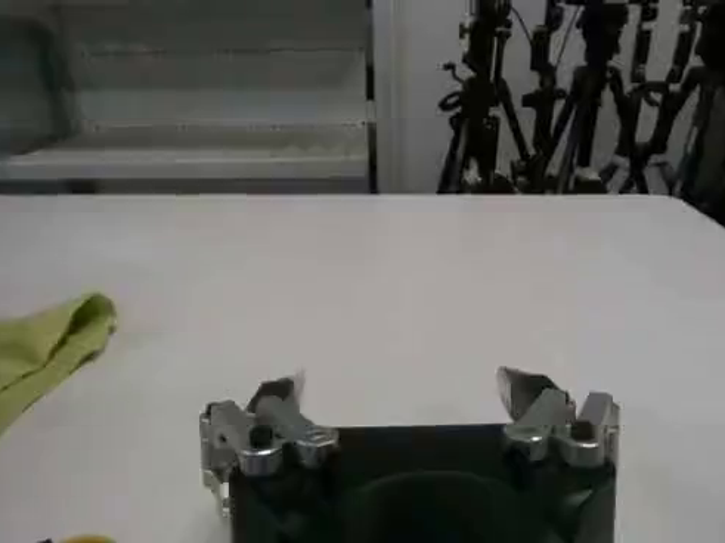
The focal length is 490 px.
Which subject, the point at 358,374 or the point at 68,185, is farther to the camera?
the point at 68,185

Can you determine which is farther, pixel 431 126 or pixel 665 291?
pixel 431 126

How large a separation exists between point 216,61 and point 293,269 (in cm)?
113.2

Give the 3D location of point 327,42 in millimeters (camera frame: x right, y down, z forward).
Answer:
(-93, -610, 1318)

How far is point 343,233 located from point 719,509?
1.310 ft

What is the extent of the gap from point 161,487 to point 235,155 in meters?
1.015

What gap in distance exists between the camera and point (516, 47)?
1.325 metres

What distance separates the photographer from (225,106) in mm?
1422

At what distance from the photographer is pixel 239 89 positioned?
1397 mm

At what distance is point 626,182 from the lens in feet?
4.073

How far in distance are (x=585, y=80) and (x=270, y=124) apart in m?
0.841

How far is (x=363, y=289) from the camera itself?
16.24 inches

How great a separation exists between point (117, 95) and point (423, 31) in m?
0.887

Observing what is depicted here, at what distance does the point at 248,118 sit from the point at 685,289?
4.202 ft

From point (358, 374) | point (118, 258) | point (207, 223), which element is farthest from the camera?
point (207, 223)

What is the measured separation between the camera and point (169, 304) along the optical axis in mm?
406

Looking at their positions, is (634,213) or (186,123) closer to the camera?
(634,213)

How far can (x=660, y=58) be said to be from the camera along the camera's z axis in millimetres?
1217

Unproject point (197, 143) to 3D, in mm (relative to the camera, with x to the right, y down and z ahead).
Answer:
(-421, -325, 1283)

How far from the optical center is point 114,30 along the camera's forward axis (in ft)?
4.490

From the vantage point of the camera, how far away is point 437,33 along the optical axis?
1.369 meters

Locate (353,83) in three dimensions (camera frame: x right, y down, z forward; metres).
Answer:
(-0.023, -0.516, 1.356)

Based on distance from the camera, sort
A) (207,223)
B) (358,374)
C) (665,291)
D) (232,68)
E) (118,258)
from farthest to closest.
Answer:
(232,68), (207,223), (118,258), (665,291), (358,374)
